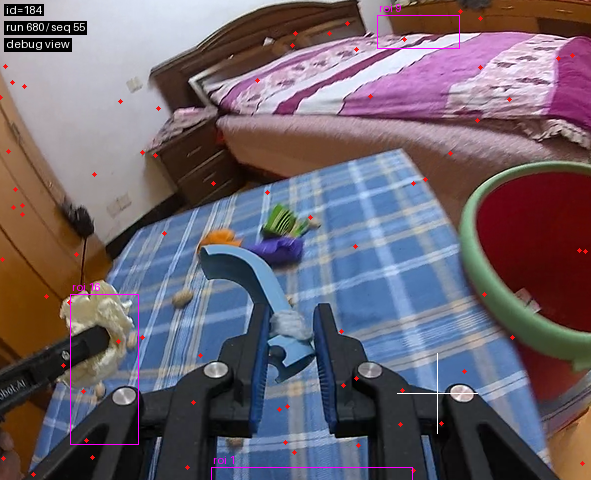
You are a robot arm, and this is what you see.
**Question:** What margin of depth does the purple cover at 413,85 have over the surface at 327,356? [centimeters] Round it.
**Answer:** about 72 cm

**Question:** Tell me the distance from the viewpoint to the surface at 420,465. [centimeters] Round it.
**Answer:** about 4 cm

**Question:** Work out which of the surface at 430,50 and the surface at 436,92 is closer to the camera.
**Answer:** the surface at 436,92

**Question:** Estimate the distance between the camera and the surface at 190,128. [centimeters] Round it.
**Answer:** about 167 cm

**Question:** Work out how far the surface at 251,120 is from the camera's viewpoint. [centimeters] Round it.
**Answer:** about 150 cm

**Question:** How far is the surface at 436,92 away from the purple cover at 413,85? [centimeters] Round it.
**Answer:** about 11 cm

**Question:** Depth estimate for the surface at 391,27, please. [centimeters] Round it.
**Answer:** about 271 cm

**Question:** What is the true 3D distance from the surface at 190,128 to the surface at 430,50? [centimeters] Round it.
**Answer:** about 148 cm

